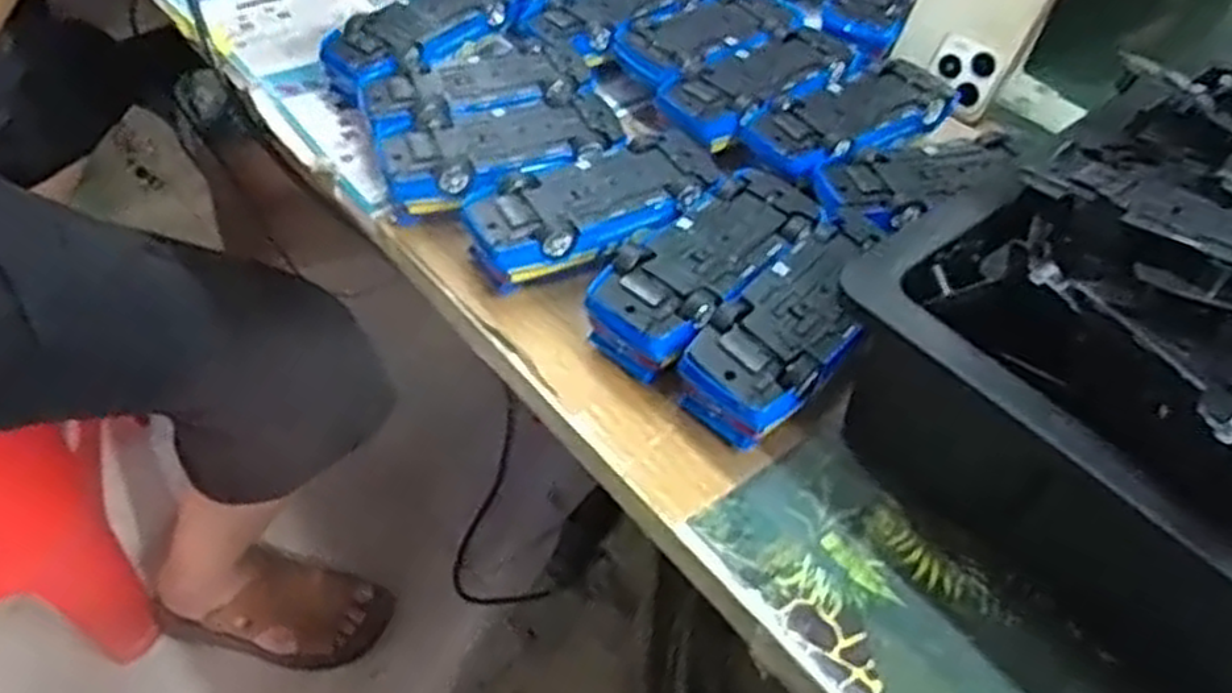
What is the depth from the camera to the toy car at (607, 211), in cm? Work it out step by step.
Edges: (470, 249), (718, 166)
Actual size across the view: about 13.4 cm
Apparent size = sqrt((718 - 470)^2 + (249 - 166)^2) = 262 px
Focal length: about 950 px
Depth = focal length * actual size / apparent size = 950 * 13.4 / 262 = 48.6 cm
